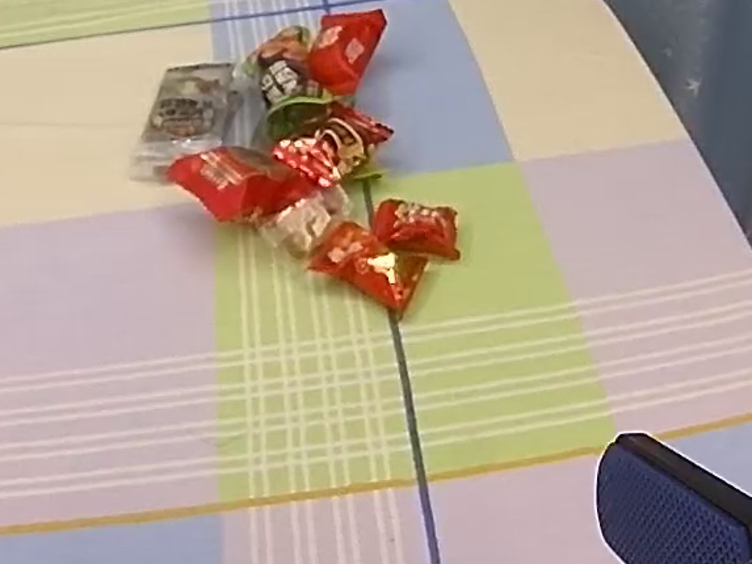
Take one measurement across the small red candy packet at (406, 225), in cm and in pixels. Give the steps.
Real size ≈ 3.8 cm
Edge pixels: (371, 219), (455, 234)
Size in the image = sqrt((455 - 371)^2 + (234 - 219)^2) = 85 px
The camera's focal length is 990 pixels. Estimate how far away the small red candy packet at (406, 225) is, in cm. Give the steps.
Distance = focal length * real size / size in the image = 990 * 3.8 / 85 = 44.3 cm
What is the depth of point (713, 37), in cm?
104.1
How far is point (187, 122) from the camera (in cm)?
49.2
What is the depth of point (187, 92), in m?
0.513
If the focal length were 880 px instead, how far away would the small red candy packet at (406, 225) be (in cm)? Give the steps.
Distance = focal length * real size / size in the image = 880 * 3.8 / 85 = 39.3 cm
